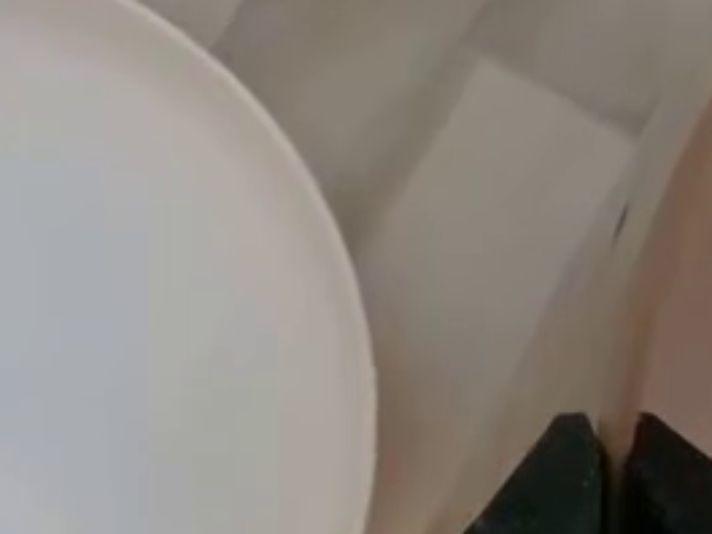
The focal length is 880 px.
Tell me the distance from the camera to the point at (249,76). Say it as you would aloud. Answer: Two hundred three millimetres.
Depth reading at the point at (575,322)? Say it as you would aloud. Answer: One hundred ninety-one millimetres.
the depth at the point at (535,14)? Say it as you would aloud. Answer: Two hundred three millimetres.
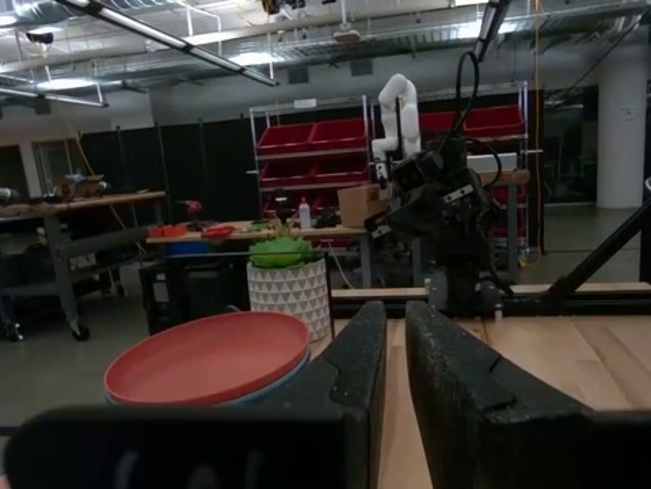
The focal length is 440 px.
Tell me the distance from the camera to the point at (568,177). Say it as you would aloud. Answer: Four thousand six hundred sixty-four millimetres.
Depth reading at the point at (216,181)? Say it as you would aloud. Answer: Four thousand three hundred forty-seven millimetres.
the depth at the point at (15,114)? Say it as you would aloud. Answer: Five thousand ten millimetres.
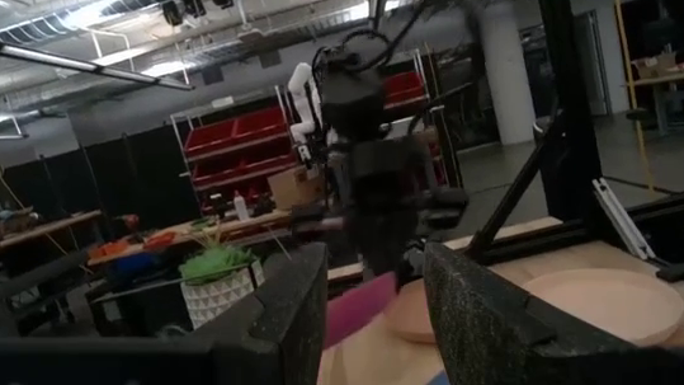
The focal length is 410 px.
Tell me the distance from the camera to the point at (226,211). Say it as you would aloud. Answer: Three thousand ninety-five millimetres.
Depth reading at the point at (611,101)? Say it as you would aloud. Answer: Four thousand five hundred ninety-seven millimetres.
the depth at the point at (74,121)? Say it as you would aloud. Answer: Four thousand seven hundred ninety millimetres.
